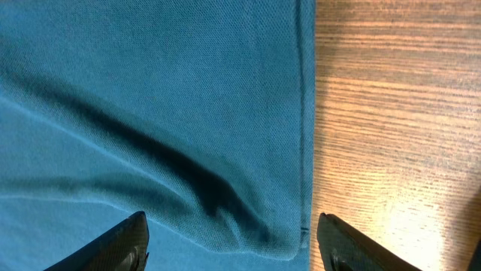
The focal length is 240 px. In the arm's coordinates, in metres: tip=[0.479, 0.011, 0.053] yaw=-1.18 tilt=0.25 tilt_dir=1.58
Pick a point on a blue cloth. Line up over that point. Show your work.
Blue cloth: at (158, 89)
Going straight down, the gripper lands at: (259, 165)
Offset right in the image ≈ -0.061 m
Offset up in the image ≈ 0.041 m
Image right, in the arm's axes = (cos(yaw), sin(yaw)) = (cos(-1.18), sin(-1.18)) = (0.381, -0.925)
Image up, in the arm's axes = (-sin(yaw), cos(yaw)) = (0.925, 0.381)
Move = offset right × image right + offset up × image up = -0.061 × (0.381, -0.925) + 0.041 × (0.925, 0.381) = (0.015, 0.072) m
New position = tip + move = (0.479, 0.011) + (0.015, 0.072) = (0.494, 0.083) m
Distance to move = √(0.015² + 0.072²) = 0.074 m
Lined up to begin with (within 0.02 m)? 0.074 ≥ 0.02, so no
